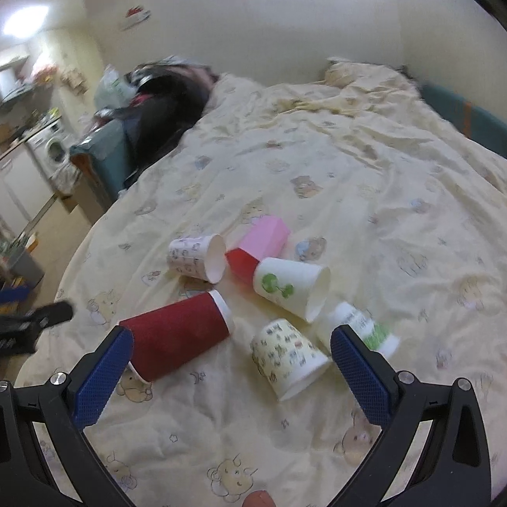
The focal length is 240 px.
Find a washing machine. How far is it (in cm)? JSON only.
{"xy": [50, 150], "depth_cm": 193.0}
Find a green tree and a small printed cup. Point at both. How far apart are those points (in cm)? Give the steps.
Green tree: at (289, 289), depth ≈ 26.5 cm
Small printed cup: at (199, 257), depth ≈ 32.0 cm
Difference across the image ≈ 11.4 cm
Depth difference = 32.0 − 26.5 = 5.5 cm
Distance = √(difference across the image² + depth difference²) = √(11.4² + 5.5²) = 12.7 cm
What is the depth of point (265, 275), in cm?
29.2
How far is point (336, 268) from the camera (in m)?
0.32
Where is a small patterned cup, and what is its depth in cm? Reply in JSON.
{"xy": [288, 357], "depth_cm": 21.3}
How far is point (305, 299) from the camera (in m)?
0.25
